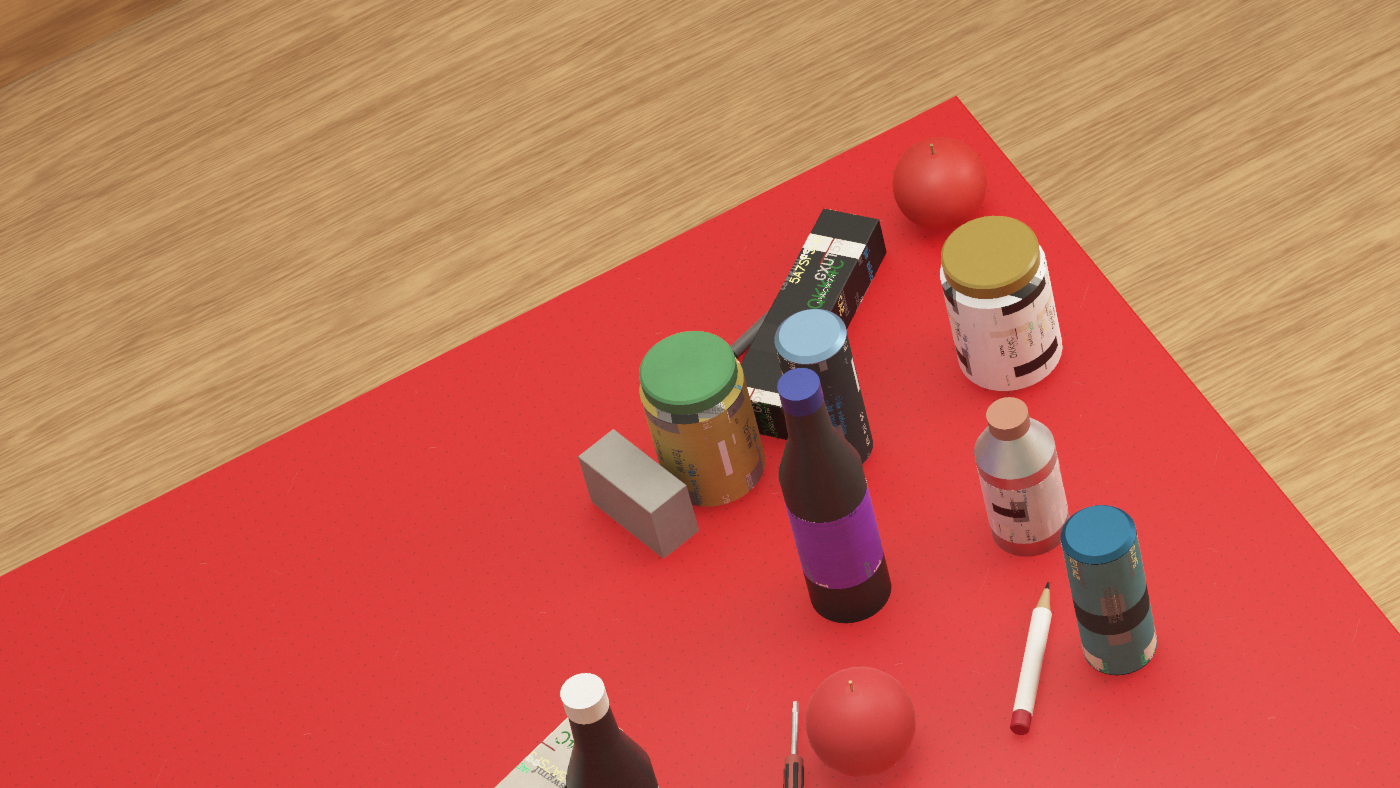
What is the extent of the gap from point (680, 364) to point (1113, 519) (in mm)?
370

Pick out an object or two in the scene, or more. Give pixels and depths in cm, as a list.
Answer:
- can (1109, 589): 372.9 cm

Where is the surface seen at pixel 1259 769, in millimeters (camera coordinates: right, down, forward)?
(389, 261, 3731)

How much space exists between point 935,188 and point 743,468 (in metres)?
0.282

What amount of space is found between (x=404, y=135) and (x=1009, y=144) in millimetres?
592

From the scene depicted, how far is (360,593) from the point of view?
398.4 centimetres

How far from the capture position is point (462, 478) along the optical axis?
404.0 cm

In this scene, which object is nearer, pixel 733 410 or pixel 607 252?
pixel 733 410

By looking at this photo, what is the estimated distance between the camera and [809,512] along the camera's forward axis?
3791 millimetres

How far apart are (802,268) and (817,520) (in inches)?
12.84

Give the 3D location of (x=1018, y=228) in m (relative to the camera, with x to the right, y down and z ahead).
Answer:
(0.234, -0.122, 3.943)

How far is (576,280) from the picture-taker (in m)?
4.987

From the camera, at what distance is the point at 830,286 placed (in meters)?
4.047

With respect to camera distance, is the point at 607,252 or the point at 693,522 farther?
the point at 607,252

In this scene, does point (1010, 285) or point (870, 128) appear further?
point (870, 128)

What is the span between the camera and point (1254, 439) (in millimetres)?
4715

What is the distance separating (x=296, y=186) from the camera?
513.4 centimetres

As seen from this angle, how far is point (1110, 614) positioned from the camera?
147.63 inches
